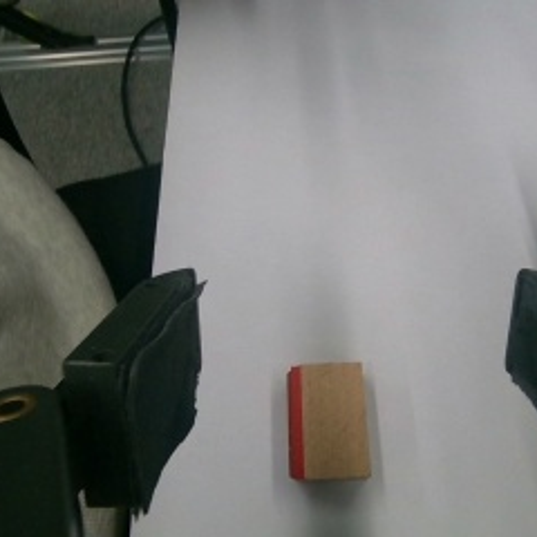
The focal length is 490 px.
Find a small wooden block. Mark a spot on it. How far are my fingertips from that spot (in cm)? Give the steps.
Where the fingertips would meet: pixel (353, 296), depth: about 11.2 cm
Small wooden block: pixel (330, 455), depth: about 14.7 cm
Forward = object depth - fingertip depth = 14.7 - 11.2 = 3.5 cm
Right of the fingertips: about -0.4 cm
Down from the fingertips: about 5.0 cm
Total distance = sqrt(forward^2 + right^2 + down^2) = sqrt(3.5^2 + (-0.4)^2 + 5.0^2) = 6.1 cm
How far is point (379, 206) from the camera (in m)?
0.20
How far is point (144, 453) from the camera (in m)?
0.07
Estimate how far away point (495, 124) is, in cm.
21.6
